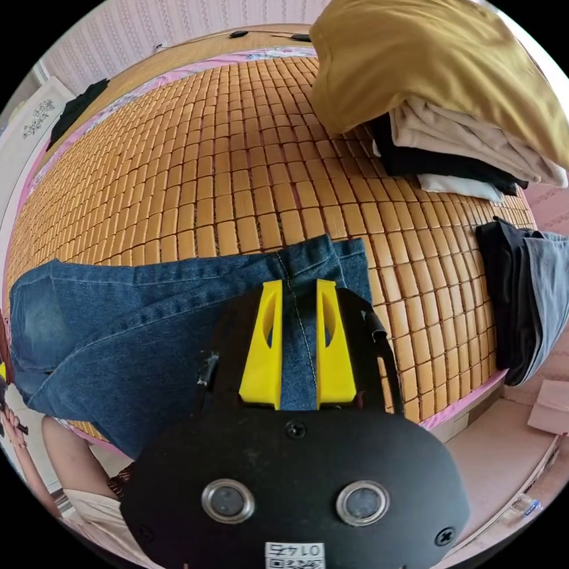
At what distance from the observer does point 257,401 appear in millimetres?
60

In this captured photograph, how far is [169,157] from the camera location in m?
0.219

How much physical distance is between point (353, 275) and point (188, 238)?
0.180 metres

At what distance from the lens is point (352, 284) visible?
0.176 meters

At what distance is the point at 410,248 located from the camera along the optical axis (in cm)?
18.6

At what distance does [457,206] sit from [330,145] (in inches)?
8.27

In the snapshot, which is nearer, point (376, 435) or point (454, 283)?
point (376, 435)

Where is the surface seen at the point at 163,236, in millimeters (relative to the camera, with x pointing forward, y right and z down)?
(196, -143, -56)

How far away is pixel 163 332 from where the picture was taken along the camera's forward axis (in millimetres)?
171

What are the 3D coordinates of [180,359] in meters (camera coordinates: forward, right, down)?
(0.165, -0.105, 0.074)

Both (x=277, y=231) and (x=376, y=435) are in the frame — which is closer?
(x=376, y=435)

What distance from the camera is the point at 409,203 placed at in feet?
0.638

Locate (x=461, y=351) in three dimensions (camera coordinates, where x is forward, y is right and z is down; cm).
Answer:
(16.3, 22.0, 8.5)

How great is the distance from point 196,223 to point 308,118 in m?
0.233

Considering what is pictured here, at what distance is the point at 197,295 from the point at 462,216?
14.38 inches

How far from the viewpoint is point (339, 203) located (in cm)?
19.6

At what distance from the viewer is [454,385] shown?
0.156 m

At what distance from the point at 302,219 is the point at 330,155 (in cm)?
10.9

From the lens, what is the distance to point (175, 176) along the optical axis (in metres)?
0.212

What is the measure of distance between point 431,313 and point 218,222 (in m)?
0.262

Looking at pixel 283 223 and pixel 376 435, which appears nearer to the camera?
pixel 376 435
